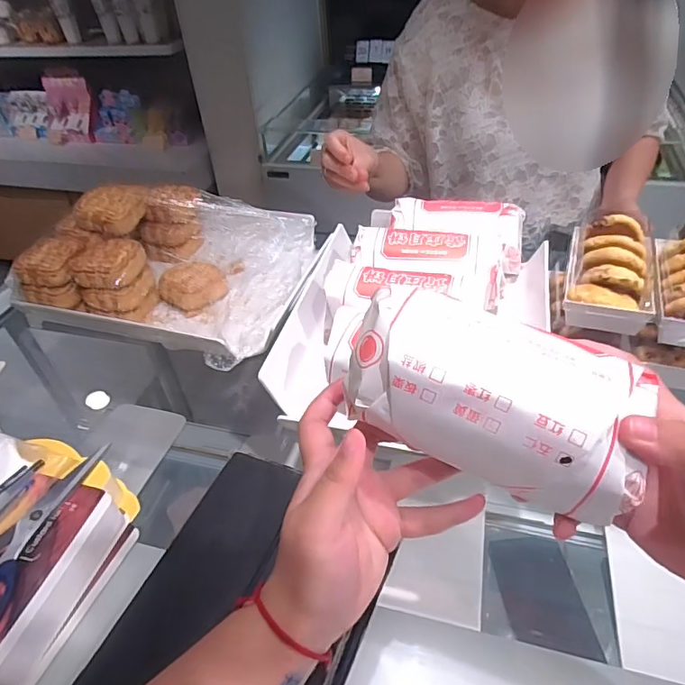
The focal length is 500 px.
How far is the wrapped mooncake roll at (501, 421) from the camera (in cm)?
25.5
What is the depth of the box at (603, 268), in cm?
48.3
